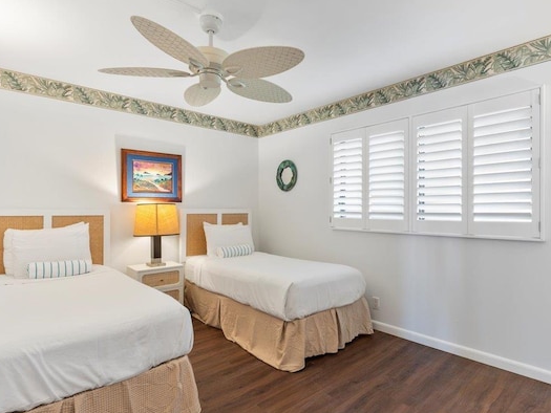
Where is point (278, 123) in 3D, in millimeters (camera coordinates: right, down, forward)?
(54, -1218, 4605)

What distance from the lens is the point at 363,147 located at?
11.3 feet

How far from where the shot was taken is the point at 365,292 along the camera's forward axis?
3414 mm

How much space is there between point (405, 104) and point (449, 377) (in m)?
2.49

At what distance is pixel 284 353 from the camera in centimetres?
255

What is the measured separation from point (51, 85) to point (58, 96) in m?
0.11

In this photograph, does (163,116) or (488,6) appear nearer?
(488,6)

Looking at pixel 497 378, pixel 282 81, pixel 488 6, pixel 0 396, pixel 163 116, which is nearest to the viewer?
pixel 0 396

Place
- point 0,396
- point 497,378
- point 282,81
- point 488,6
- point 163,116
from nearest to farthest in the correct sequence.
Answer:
point 0,396 < point 488,6 < point 497,378 < point 282,81 < point 163,116

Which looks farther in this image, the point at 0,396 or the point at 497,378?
the point at 497,378

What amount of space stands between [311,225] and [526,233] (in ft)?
7.56

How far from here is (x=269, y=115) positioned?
439cm

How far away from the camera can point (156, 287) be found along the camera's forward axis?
3.49 m

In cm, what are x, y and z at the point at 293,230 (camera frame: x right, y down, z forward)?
(26, 33, 437)

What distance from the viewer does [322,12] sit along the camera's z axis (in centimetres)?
203

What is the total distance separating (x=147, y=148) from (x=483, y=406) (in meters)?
4.04

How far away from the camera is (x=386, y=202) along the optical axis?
10.6 feet

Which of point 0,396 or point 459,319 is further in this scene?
point 459,319

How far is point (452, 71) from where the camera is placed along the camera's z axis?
9.13 ft

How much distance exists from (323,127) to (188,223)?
6.99ft

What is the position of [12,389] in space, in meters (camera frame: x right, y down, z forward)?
(-1.16, 0.81, 1.43)

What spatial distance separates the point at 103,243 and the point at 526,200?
4.00 metres

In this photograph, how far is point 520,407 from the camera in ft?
6.53
